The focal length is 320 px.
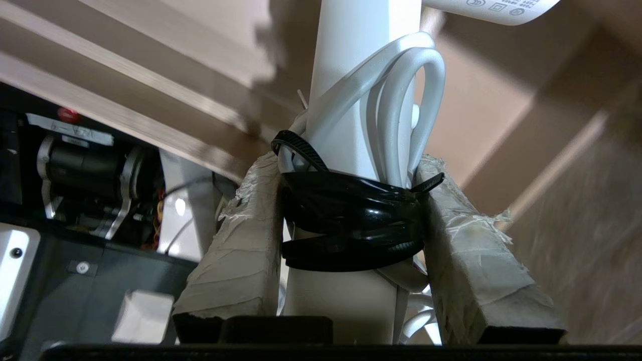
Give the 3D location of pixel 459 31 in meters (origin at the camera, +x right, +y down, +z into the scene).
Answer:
(0.203, -0.221, 0.471)

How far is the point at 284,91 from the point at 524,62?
37.5 cm

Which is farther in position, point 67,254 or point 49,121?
point 49,121

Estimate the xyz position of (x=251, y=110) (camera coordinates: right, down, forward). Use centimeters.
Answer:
(-10.6, -10.8, 48.5)

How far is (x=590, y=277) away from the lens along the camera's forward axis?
448 mm

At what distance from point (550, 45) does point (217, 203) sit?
2.008 ft

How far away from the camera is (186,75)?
46.1cm

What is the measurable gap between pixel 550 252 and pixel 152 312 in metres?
0.596

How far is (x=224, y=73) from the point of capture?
48.5 cm

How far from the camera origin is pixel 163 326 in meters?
0.399

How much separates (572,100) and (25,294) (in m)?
0.743

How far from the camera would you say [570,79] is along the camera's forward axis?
18.65 inches

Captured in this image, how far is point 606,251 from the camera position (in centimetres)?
44.3

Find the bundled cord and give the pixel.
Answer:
[400,100]

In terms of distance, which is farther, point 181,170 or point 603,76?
point 181,170

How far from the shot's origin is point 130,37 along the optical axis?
44.7 centimetres

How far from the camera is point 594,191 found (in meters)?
0.491
